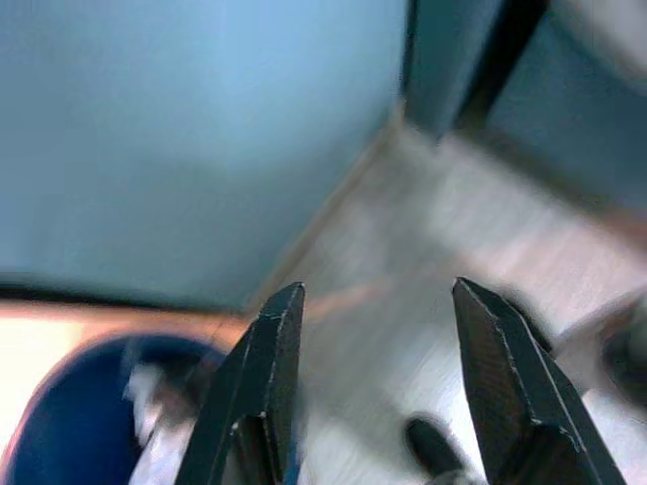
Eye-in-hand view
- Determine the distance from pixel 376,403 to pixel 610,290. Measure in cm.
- About 42.5cm apart.
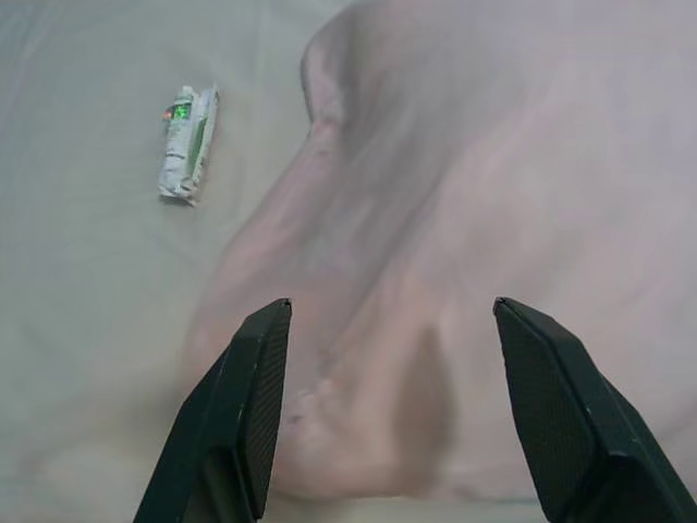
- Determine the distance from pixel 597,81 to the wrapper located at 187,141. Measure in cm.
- About 31.0cm apart.
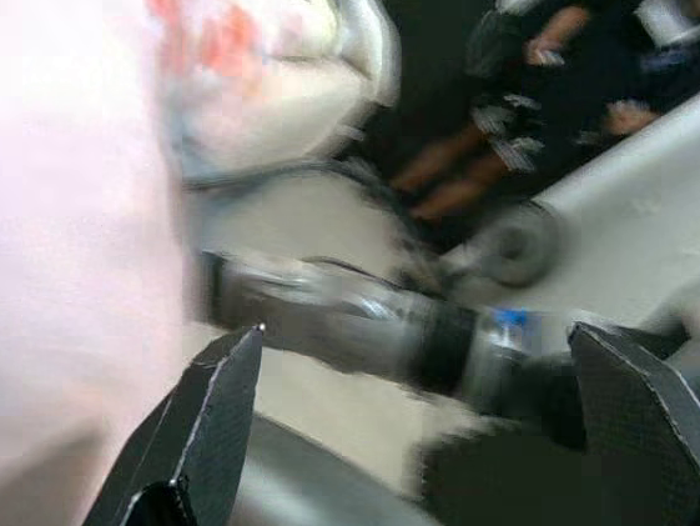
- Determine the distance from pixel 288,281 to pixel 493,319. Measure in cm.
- About 13.4cm apart.
